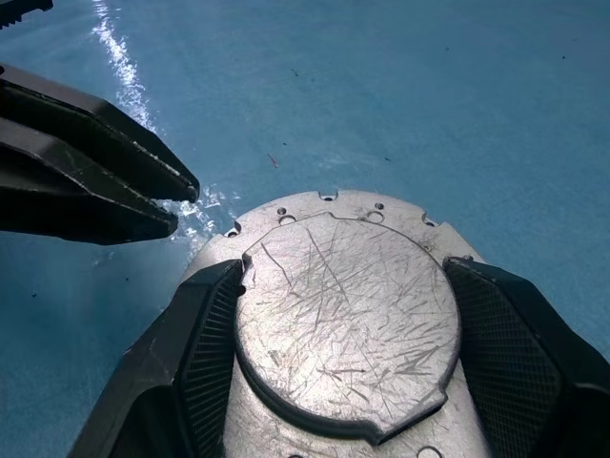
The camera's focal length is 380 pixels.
Q: Judge whether the lid @ 343,320 lies more than 2.2 inches away from the camera.
(a) Yes (b) No
A: a
Q: Give the depth of the spot at pixel 85,363 relative to the camera.
(a) 13.4 inches (b) 8.5 inches (c) 5.4 inches (d) 3.5 inches
A: c
Q: does the spot at pixel 128,161 sit further than 2 inches away from the lens
(a) No (b) Yes
A: b
Q: If you measured from the camera, would the spot at pixel 601,280 or the spot at pixel 216,152 be closer?
(a) the spot at pixel 216,152 (b) the spot at pixel 601,280
A: b
Q: Give the range difference of the spot at pixel 236,152 relative to the spot at pixel 235,209.
(a) 1.1 inches (b) 2.2 inches (c) 4.5 inches
A: a
